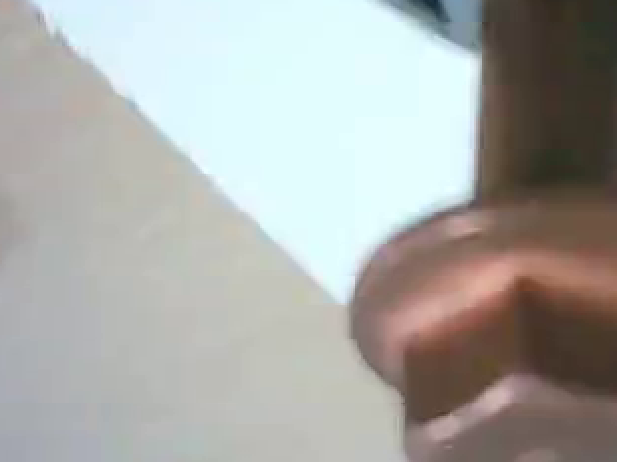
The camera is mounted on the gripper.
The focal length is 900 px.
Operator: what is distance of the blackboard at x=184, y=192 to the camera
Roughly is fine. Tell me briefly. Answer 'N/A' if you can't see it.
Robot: N/A
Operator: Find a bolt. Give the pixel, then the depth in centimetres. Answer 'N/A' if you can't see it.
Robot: x=562, y=94, 12 cm
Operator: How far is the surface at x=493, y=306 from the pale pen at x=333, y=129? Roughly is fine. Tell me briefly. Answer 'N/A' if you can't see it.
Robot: N/A
